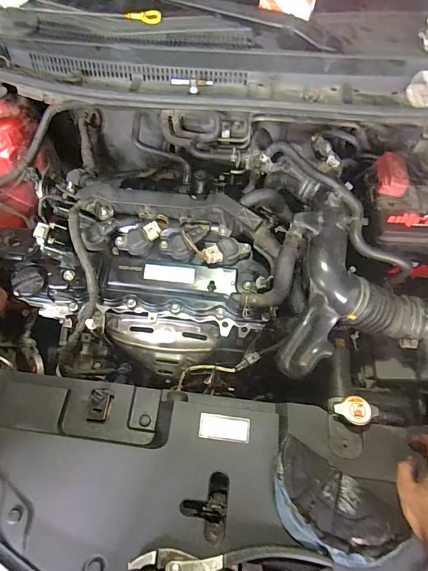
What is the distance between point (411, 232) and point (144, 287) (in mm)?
460

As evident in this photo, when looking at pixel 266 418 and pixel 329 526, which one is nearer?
pixel 329 526

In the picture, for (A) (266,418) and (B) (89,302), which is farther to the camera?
(B) (89,302)

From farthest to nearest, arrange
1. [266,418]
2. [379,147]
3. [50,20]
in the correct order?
1. [379,147]
2. [50,20]
3. [266,418]

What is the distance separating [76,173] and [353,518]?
0.758 m

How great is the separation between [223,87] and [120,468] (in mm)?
655

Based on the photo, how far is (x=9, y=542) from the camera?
45.6 centimetres

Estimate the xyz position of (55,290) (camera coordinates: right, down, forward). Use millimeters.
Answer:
(-279, 10, 633)

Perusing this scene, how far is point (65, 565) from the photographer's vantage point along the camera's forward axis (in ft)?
1.474

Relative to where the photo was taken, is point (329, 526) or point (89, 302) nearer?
point (329, 526)

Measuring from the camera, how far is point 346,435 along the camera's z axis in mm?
554

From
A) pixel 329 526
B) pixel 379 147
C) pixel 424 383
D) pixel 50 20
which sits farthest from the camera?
pixel 379 147

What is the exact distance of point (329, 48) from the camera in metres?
0.665

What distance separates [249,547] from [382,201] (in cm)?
56.8

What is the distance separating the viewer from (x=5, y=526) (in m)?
0.464

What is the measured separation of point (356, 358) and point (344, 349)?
0.252 feet

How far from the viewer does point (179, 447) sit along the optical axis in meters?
0.518

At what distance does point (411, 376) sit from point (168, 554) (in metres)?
0.472

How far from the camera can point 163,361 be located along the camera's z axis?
730mm

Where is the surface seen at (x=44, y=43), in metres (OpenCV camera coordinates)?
(-0.321, -0.454, 0.697)

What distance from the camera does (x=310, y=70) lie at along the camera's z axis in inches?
25.92

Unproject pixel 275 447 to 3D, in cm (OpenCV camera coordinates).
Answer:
(8.6, 23.1, 52.6)

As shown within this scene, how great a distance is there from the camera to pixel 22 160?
0.813 meters
